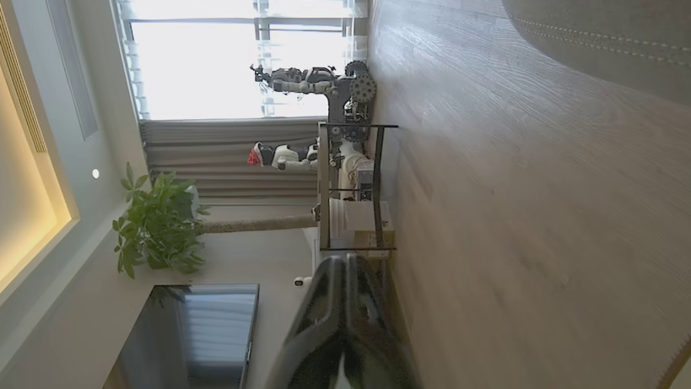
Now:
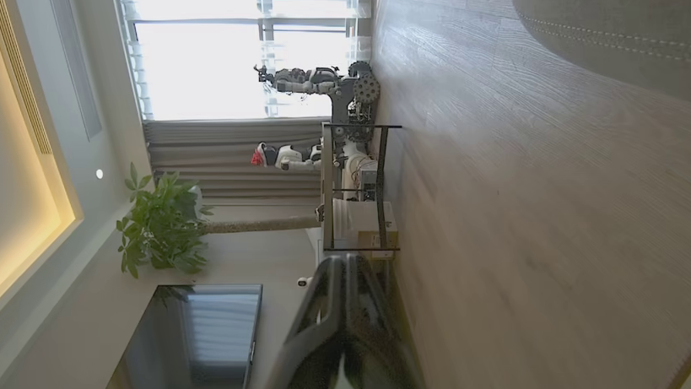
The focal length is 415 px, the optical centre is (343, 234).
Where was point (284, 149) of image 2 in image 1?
[281, 149]
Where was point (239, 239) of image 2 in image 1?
[235, 238]
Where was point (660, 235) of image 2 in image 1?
[651, 234]
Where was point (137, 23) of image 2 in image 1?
[133, 22]
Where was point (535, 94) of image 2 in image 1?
[529, 94]
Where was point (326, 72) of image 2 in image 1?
[322, 72]
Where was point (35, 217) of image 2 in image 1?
[30, 217]
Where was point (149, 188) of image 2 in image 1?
[146, 188]
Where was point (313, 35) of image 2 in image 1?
[310, 35]
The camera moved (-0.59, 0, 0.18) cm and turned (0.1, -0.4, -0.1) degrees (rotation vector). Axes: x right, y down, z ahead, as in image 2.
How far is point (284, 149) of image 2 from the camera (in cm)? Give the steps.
Same point in image 1: (281, 149)
Lens distortion: small
With the camera's turn undone = (281, 149) rotated by (-0.1, 0.4, 0.1) degrees = (284, 150)
Disparity in y = 150 - 149 = 1 px, too small to triangulate
Estimated depth ≈ 434.8 cm
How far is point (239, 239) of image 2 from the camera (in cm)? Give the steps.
Same point in image 1: (235, 238)
Lens distortion: small
With the camera's turn undone = (235, 238) rotated by (-0.1, 0.4, 0.1) degrees = (238, 239)
Disparity in x = 238 - 239 = -1 px, too small to triangulate
Estimated depth ≈ 446.4 cm
